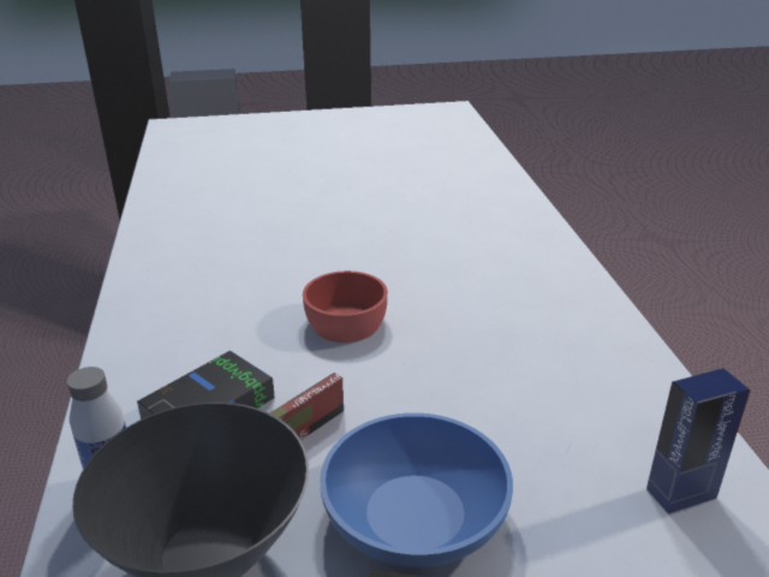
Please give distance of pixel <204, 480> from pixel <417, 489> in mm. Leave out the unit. 190
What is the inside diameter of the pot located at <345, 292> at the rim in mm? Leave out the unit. 93
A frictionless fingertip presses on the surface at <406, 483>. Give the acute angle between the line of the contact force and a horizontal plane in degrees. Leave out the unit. 90
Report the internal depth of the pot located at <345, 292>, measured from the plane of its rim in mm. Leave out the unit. 39
